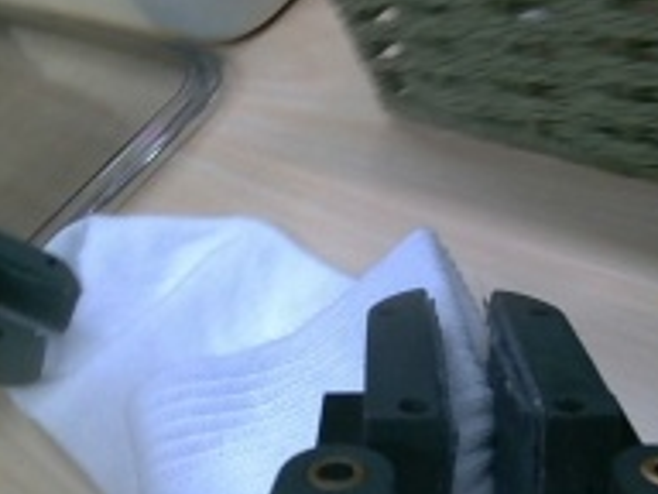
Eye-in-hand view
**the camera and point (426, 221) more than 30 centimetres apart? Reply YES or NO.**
NO

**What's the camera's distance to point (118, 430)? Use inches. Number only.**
7.7

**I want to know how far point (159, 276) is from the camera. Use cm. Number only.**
22.9

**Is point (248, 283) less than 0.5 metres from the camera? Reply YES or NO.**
YES

